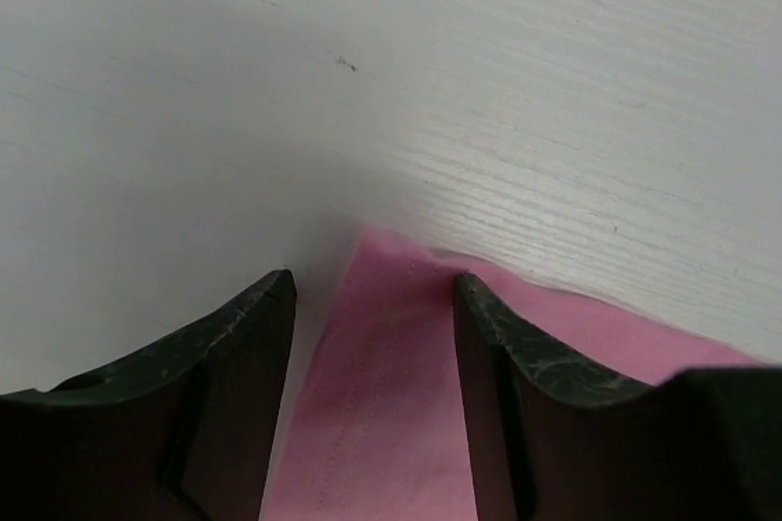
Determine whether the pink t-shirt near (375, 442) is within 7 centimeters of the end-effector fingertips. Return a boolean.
True
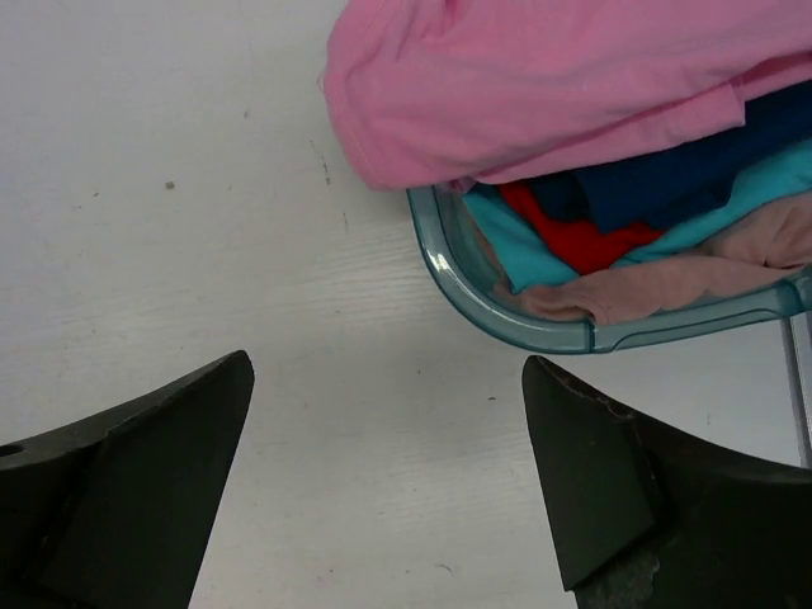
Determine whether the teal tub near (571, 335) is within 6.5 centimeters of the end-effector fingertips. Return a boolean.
False
